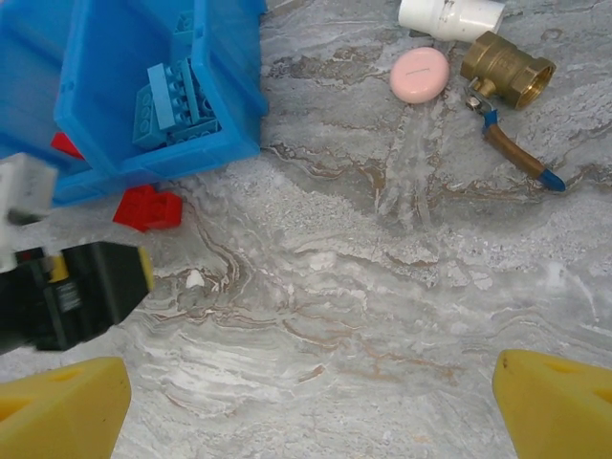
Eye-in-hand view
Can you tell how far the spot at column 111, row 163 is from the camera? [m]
0.354 m
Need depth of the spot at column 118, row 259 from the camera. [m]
0.265 m
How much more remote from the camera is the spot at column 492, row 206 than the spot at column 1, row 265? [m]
0.053 m
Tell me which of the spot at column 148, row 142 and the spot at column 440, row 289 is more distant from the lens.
the spot at column 148, row 142
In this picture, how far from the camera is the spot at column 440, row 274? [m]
0.282 m
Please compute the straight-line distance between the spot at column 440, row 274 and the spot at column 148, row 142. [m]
0.310 m
